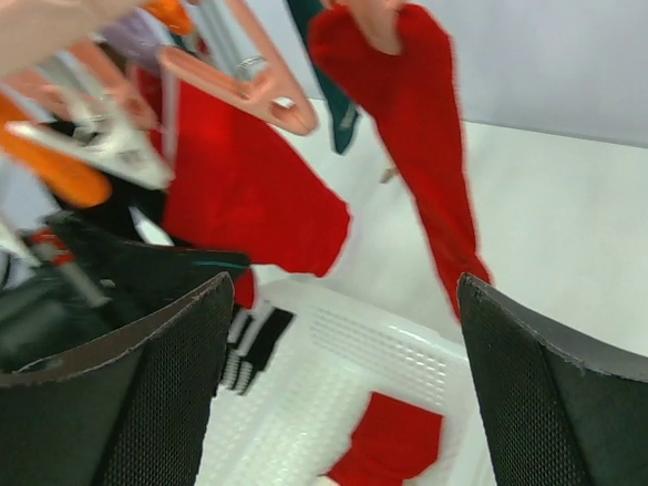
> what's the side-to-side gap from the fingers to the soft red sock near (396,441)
1.9in right, more or less.
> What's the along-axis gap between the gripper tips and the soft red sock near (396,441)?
About 1.0in.
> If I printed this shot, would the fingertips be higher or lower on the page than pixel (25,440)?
The fingertips are higher in the shot.
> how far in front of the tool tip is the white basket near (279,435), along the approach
Close to 1.8in.
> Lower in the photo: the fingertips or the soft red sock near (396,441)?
In the photo, the soft red sock near (396,441) appears lower than the fingertips.
